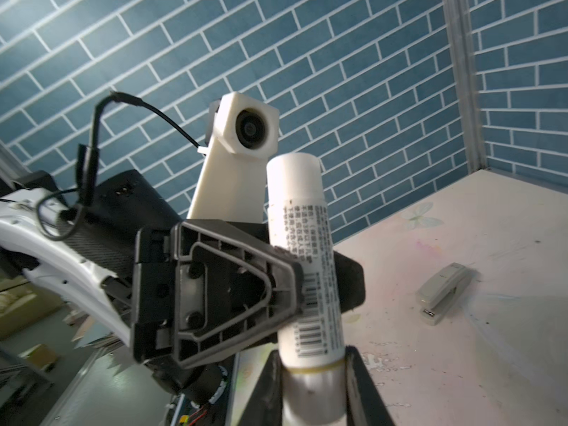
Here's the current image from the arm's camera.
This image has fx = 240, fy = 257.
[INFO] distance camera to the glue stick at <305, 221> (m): 0.089
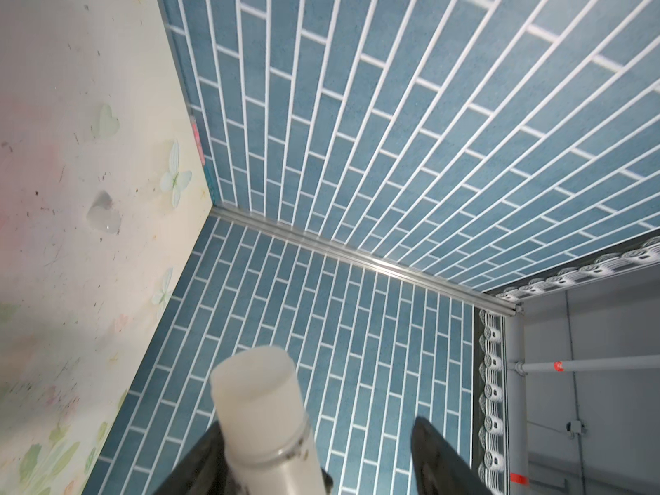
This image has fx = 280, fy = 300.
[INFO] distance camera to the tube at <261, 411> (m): 0.066
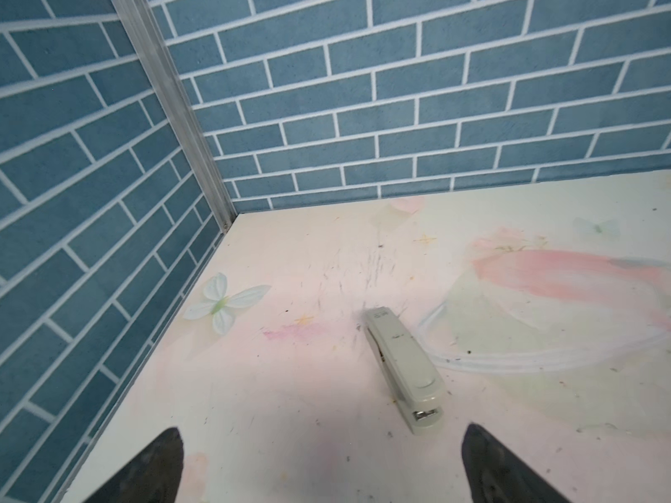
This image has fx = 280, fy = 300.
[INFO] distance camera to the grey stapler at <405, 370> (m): 0.212
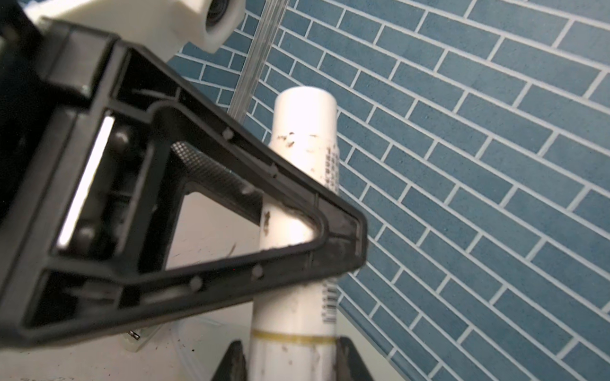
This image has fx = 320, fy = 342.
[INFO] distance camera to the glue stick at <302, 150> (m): 0.101
